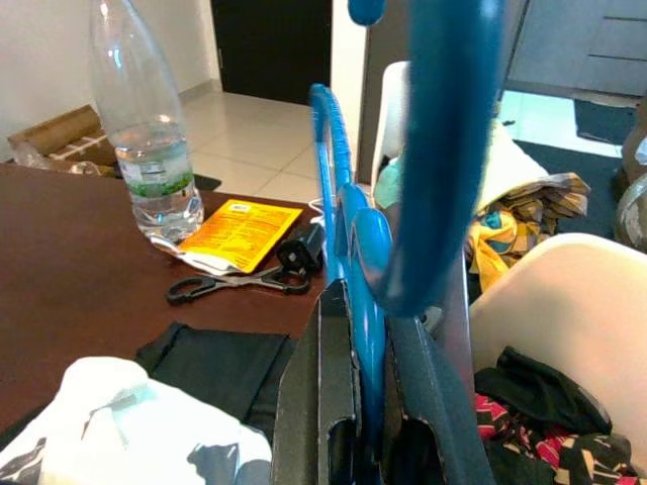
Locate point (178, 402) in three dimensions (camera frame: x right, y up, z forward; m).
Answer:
(-0.098, -0.113, 0.276)

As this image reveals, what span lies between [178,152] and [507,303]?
0.47 metres

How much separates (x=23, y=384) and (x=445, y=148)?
1.413ft

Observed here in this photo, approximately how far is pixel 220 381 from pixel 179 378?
0.03 m

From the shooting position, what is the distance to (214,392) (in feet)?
1.04

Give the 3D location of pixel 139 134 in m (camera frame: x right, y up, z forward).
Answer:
(-0.193, 0.106, 0.427)

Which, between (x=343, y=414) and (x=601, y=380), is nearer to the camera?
(x=343, y=414)

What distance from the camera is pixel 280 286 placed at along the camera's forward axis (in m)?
0.44

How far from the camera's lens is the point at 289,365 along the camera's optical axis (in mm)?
75

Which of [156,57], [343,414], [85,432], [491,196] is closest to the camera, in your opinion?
[343,414]

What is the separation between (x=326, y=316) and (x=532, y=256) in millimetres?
541

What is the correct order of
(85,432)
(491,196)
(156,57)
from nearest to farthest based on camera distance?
1. (85,432)
2. (156,57)
3. (491,196)

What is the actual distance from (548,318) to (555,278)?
57 millimetres

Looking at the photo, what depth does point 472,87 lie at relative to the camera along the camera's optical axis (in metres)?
0.05

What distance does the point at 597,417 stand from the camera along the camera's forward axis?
49.8cm

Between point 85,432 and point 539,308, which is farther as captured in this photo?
point 539,308

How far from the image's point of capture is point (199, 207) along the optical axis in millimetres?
522

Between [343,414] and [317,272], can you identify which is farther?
[317,272]

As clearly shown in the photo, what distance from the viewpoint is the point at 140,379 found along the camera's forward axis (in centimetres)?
26.2

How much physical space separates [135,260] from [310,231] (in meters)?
0.21

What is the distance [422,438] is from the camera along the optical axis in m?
0.06

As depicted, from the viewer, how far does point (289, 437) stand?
0.206ft

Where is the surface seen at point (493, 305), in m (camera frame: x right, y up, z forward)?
(0.244, -0.099, 0.587)
